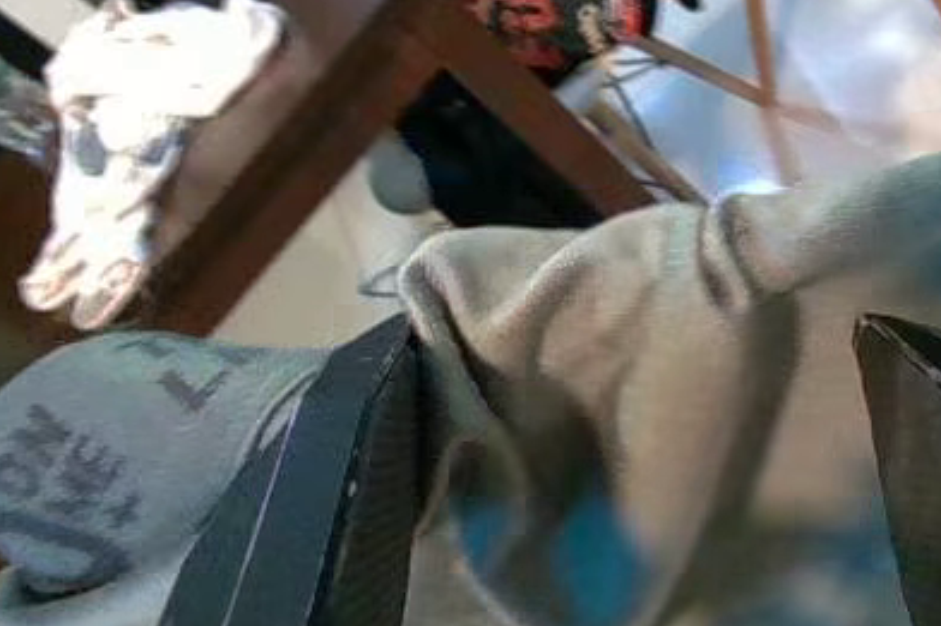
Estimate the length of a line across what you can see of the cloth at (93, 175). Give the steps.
True size ≈ 28.4 cm
Edges: (24, 301), (190, 3)
Size in pixels = sqrt((190 - 24)^2 + (301 - 3)^2) = 341 px
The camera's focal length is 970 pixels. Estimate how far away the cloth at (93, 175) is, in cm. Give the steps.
Depth = focal length * true size / size in pixels = 970 * 28.4 / 341 = 80.8 cm
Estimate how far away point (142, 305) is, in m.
0.676
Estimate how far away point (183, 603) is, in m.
0.071
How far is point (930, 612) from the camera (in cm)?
9.1
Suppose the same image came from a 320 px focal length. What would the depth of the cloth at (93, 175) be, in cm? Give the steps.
Depth = focal length * true size / size in pixels = 320 * 28.4 / 341 = 26.7 cm
